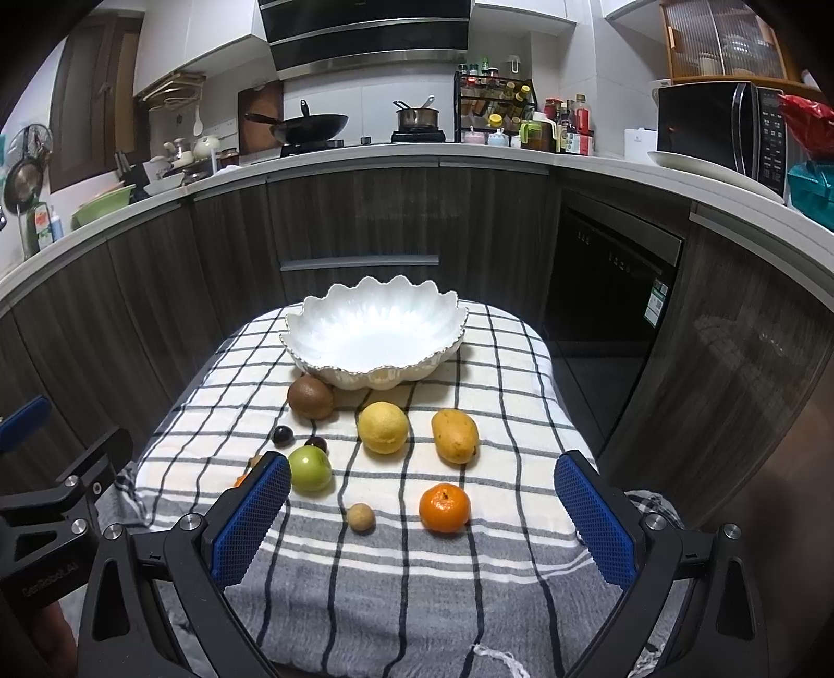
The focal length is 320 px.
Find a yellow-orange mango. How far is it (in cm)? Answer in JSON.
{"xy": [455, 436], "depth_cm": 32.9}
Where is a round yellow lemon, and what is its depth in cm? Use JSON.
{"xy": [383, 426], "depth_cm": 32.5}
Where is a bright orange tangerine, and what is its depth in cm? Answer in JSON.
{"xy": [444, 507], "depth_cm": 25.8}
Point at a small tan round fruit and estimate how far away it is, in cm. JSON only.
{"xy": [361, 518], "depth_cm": 26.3}
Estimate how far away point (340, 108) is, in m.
1.158
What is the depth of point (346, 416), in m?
0.400
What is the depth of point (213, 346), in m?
1.204
